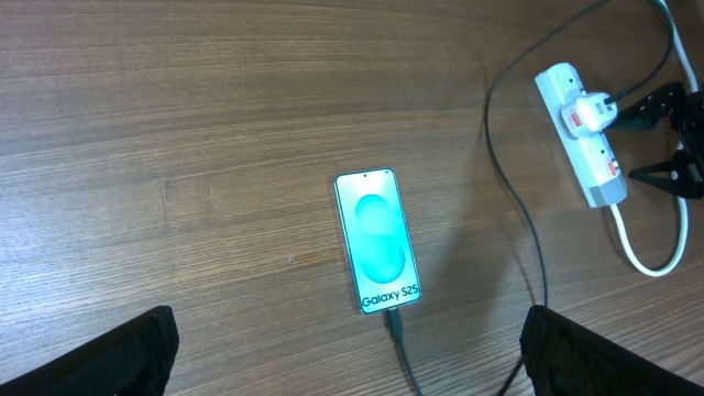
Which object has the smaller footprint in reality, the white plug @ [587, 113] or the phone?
the white plug

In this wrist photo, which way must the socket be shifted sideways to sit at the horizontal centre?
left

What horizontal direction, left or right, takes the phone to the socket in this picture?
right

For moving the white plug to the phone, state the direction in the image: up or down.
down

